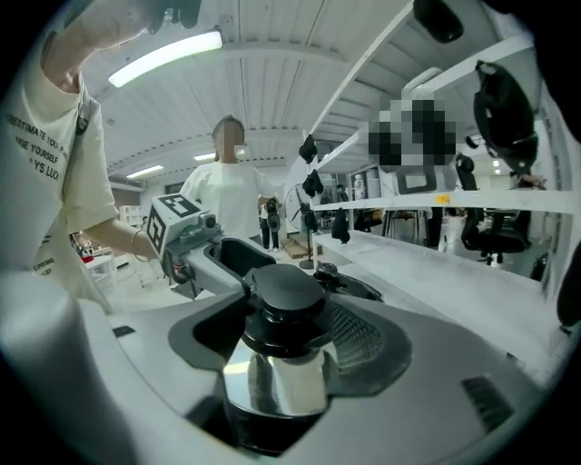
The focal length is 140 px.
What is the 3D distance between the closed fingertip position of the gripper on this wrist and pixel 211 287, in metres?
0.087

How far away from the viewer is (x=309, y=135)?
1.311 metres

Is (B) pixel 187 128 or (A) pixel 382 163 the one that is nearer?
(A) pixel 382 163

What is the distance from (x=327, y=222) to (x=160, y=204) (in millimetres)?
5259

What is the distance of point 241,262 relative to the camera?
0.229 metres

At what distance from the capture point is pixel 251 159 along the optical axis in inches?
178.76

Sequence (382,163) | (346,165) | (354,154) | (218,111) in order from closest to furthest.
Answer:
1. (382,163)
2. (354,154)
3. (346,165)
4. (218,111)

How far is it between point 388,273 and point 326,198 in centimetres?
451.6

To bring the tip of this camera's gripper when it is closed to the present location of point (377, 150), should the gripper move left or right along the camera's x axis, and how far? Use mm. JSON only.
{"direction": "right", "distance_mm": 418}

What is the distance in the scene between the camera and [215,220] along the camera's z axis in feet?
0.695

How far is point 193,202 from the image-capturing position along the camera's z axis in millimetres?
210

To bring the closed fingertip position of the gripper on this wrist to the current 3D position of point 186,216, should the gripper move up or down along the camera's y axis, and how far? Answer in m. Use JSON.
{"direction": "up", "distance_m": 0.070}

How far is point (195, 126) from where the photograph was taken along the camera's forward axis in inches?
81.75

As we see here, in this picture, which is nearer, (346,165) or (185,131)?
(346,165)

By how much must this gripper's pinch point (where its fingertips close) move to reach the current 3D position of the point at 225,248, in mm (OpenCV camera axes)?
(-98, -19, 113)

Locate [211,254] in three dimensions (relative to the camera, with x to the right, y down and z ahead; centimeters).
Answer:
(-11.0, 3.8, 18.0)

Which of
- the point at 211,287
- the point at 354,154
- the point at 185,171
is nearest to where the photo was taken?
the point at 211,287

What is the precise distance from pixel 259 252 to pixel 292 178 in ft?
16.190

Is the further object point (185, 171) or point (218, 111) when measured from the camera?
point (185, 171)

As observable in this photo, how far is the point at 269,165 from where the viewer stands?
4.773m

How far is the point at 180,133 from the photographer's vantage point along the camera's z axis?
6.869ft

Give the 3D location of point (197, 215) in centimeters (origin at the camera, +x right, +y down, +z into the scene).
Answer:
(-14.0, -1.9, 19.0)

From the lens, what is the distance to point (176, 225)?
0.497 ft

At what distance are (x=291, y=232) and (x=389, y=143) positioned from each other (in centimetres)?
408.1

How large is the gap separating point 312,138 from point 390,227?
268.0 centimetres

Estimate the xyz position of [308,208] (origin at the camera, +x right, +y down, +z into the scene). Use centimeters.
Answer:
(33.1, -32.3, 219.9)

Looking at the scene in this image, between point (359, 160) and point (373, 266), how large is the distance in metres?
0.988
